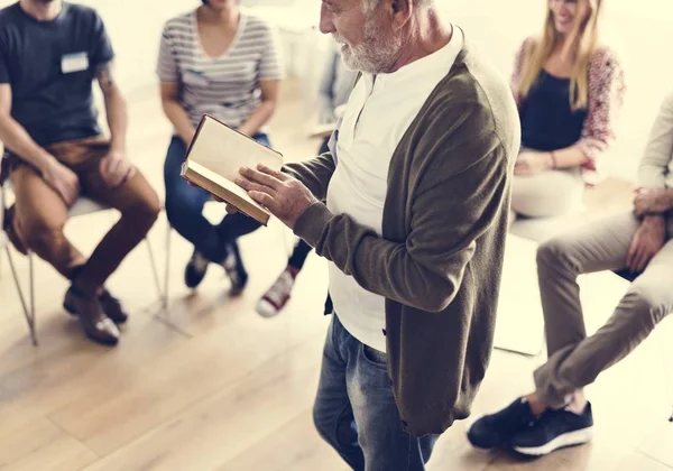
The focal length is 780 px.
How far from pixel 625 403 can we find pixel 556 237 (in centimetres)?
60

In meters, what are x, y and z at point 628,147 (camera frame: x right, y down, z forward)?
(1.47, -0.44, 3.89)

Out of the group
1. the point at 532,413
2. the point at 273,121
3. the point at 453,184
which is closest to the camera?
the point at 453,184

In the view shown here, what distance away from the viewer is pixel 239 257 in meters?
2.93

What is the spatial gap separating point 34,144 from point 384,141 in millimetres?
1637

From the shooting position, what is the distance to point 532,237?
95.6 inches

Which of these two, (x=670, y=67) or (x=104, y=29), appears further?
(x=670, y=67)

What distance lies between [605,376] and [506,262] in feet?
2.62

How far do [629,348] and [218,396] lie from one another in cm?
121

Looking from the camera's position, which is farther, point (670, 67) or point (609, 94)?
point (670, 67)

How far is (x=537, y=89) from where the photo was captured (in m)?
2.63

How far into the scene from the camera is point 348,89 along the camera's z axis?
3.20m

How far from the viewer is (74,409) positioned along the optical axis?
2.32 meters

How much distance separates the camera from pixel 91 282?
259 centimetres

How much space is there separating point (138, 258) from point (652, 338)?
1.98m

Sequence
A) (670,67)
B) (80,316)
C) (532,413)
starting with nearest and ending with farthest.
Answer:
(532,413) < (80,316) < (670,67)

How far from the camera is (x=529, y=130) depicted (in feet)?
8.73

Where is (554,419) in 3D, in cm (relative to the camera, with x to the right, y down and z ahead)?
(63, 53, 225)

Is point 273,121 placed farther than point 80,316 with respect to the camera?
Yes

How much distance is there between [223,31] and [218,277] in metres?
0.93

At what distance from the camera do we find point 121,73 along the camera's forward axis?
4645 mm

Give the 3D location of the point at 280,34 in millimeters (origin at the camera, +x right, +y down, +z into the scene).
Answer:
(-324, -1174, 4523)

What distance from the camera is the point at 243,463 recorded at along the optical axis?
7.03 ft
